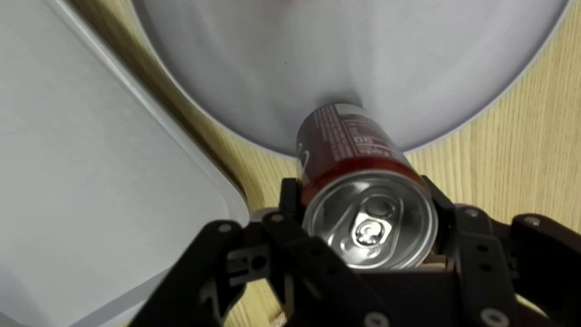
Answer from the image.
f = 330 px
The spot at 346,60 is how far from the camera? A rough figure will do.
about 22 cm
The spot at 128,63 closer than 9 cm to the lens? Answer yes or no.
no
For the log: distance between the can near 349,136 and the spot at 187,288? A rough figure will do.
about 10 cm
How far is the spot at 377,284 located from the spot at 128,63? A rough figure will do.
about 22 cm
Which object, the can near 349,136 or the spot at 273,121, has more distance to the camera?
the spot at 273,121
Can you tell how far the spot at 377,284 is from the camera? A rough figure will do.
about 9 cm
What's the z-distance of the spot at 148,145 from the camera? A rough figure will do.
about 25 cm
